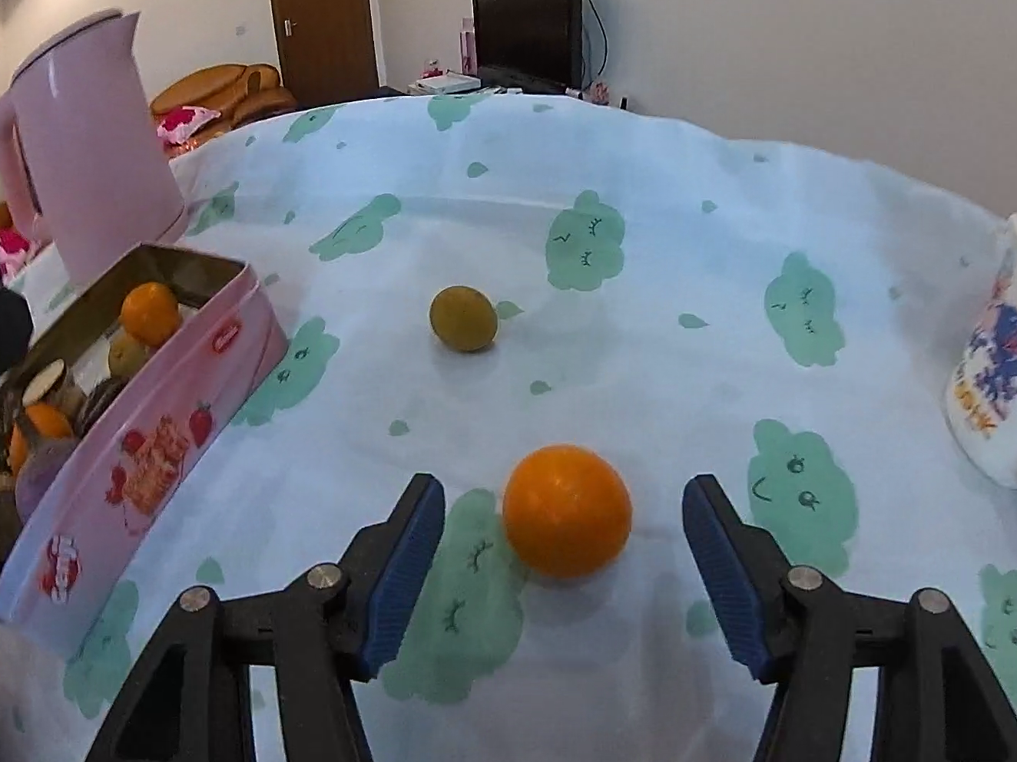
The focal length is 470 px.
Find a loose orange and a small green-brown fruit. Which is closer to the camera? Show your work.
Loose orange: at (568, 512), depth ~ 11.4 cm
Small green-brown fruit: at (464, 318), depth ~ 18.9 cm
Comparison: 11.4 < 18.9
Closer: loose orange
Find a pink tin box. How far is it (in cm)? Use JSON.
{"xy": [172, 423], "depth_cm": 13.9}
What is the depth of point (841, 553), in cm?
12.9
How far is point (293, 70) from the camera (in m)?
2.94
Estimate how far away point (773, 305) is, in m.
0.22
